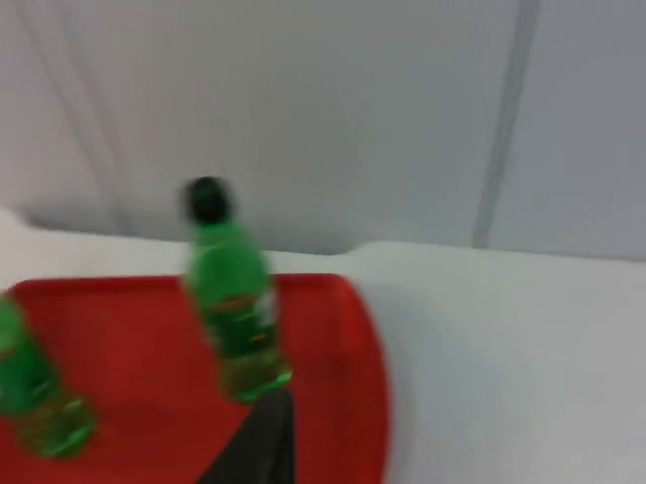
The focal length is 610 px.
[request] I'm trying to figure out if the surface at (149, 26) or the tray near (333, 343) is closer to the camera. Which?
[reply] The surface at (149, 26)
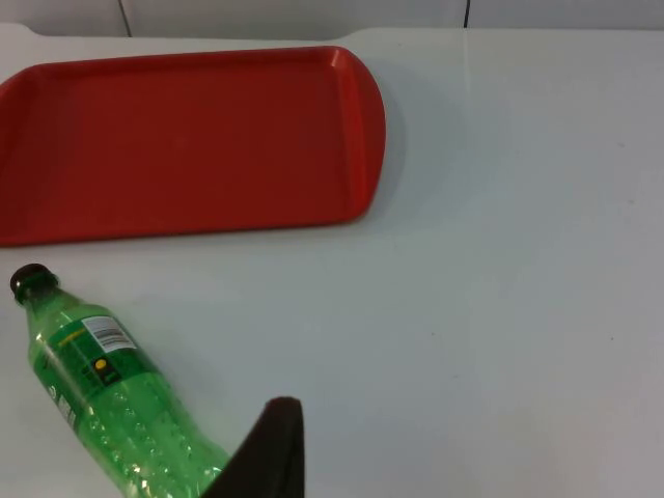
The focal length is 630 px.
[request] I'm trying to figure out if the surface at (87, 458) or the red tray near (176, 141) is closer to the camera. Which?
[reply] The surface at (87, 458)
